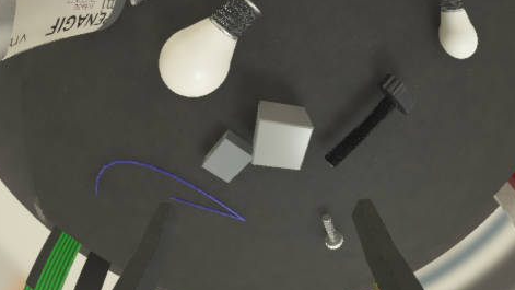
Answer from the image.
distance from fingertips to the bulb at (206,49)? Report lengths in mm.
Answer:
99 millimeters
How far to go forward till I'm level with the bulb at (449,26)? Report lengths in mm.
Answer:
81 millimeters
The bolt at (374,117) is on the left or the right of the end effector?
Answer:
Right
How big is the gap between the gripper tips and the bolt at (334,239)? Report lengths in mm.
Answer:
234 millimeters
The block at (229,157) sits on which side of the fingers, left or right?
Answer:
Left
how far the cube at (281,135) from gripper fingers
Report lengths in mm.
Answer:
68 millimeters
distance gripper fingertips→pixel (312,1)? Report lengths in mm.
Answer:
154 millimeters
